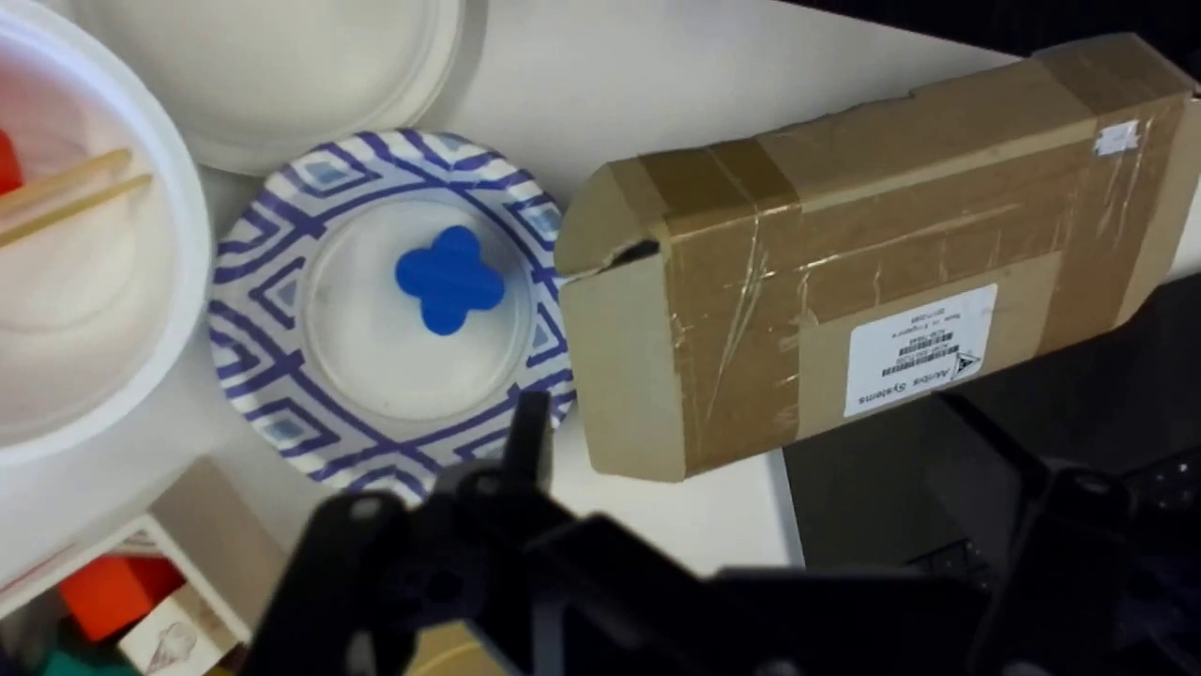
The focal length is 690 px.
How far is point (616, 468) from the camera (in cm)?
30.0
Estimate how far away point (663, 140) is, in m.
0.336
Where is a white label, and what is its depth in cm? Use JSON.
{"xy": [924, 350], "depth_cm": 31.9}
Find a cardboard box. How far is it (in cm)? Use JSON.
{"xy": [873, 263], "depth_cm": 28.2}
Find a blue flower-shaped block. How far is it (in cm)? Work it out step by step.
Pixel: (449, 281)
Opposite edges: (428, 247), (470, 311)
Size in pixels = √((470 - 428)² + (311 - 247)²) = 77 px
Actual size ≈ 3.0 cm
Depth = focal length · actual size / size in pixels = 690 · 3.0 / 77 = 26.9 cm
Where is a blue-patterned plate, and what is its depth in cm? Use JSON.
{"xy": [264, 348], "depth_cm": 27.7}
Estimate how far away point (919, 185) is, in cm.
27.0
